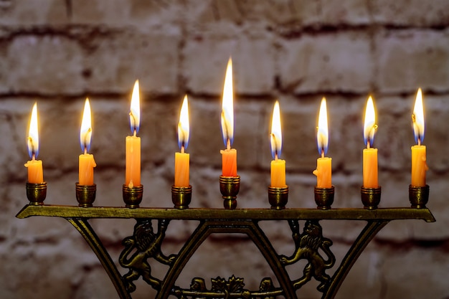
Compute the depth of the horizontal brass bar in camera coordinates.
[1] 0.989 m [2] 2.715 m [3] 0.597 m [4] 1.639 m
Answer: 3
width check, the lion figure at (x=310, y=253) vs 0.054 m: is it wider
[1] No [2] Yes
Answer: 1
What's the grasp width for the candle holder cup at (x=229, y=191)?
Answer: 0.012 m
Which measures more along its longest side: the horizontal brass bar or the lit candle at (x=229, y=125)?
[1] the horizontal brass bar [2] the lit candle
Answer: 1
